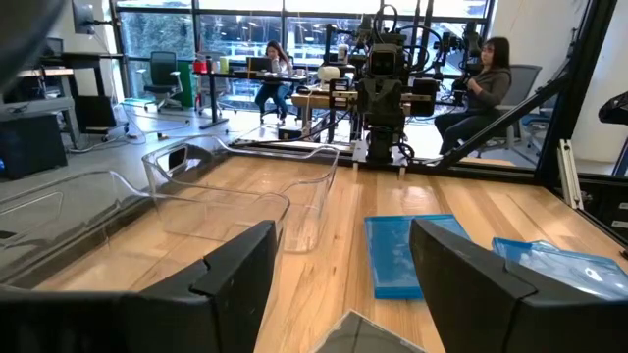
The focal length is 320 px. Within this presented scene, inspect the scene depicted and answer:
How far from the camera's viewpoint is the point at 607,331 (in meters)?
0.04

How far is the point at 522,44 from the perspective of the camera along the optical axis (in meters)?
3.22

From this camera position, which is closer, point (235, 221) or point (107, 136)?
point (235, 221)

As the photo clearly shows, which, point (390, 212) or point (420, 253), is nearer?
point (420, 253)

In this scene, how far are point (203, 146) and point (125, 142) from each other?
3504mm

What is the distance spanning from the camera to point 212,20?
4.06 m

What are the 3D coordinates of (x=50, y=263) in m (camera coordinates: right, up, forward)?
(-0.305, -0.095, 0.361)

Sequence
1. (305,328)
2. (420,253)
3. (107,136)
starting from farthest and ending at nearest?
(107,136)
(305,328)
(420,253)

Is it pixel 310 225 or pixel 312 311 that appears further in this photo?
pixel 310 225

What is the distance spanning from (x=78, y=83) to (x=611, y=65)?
5.35 metres

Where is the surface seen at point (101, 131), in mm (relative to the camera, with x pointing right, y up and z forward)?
(-2532, 570, 3709)

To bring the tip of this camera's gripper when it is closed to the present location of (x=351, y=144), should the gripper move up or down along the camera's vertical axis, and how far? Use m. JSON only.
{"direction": "up", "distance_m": 0.117}

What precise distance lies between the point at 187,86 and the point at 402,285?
464.4 centimetres

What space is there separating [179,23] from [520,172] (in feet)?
15.20

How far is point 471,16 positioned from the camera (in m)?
3.34

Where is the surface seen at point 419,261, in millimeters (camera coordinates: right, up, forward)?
(31, -25, 97)

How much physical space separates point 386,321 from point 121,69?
5.04m

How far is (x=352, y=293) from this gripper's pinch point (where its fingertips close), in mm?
274

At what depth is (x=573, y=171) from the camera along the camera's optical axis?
0.65 meters

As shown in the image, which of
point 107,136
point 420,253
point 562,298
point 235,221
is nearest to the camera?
point 562,298

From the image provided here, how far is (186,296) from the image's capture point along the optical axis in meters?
0.06

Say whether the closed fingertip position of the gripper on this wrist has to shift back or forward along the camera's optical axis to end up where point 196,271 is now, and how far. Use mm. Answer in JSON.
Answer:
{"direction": "back", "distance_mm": 41}

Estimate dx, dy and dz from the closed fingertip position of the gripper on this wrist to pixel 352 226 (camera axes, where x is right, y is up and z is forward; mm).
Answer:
(48, -54, 397)

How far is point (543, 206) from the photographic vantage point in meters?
0.62

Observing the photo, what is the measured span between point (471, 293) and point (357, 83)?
21.25 inches

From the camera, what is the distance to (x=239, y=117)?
4246 millimetres

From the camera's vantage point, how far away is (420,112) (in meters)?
0.57
